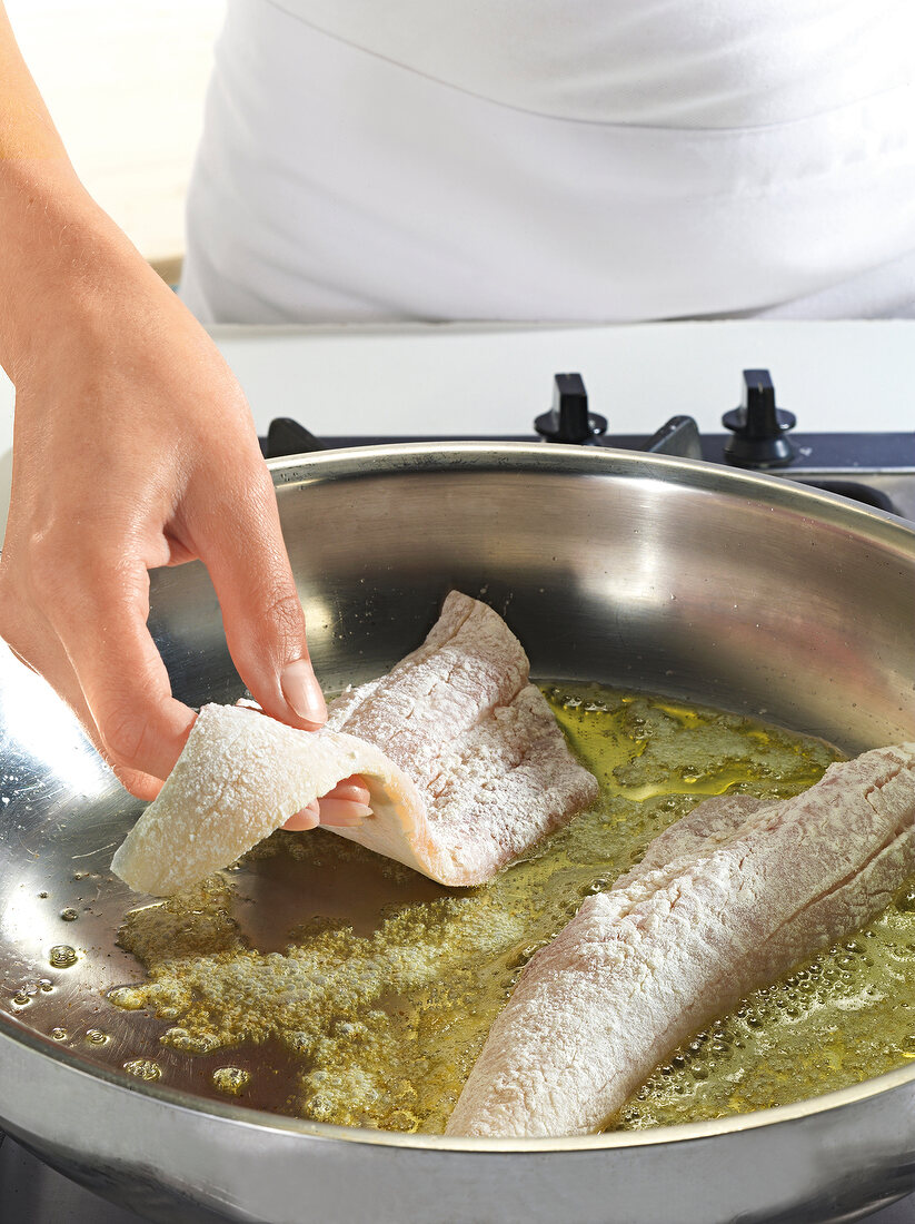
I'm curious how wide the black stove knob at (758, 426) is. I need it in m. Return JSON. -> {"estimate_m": 0.040}
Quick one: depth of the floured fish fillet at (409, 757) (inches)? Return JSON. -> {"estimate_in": 25.0}
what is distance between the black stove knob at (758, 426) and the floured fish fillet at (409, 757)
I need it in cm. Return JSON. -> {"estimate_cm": 25.2}
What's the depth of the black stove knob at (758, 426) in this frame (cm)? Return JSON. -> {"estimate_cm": 80.2}
